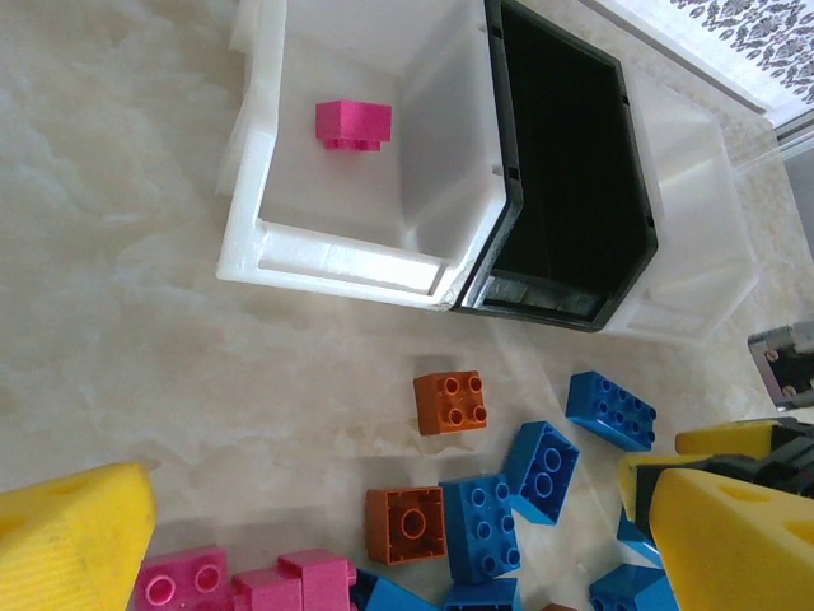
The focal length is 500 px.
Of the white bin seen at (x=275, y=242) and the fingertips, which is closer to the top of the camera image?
the white bin seen at (x=275, y=242)

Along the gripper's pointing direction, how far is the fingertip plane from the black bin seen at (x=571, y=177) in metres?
0.289 metres

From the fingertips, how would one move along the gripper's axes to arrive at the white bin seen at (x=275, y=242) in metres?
left 0.054 metres; up 0.004 metres; forward 0.135 metres

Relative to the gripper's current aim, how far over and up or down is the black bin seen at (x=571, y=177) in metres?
right 0.119 metres; up 0.001 metres

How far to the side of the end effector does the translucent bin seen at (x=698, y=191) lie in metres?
right 0.236 metres

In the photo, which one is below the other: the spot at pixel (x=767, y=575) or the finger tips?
the spot at pixel (x=767, y=575)

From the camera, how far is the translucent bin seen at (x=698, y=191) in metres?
0.395 metres

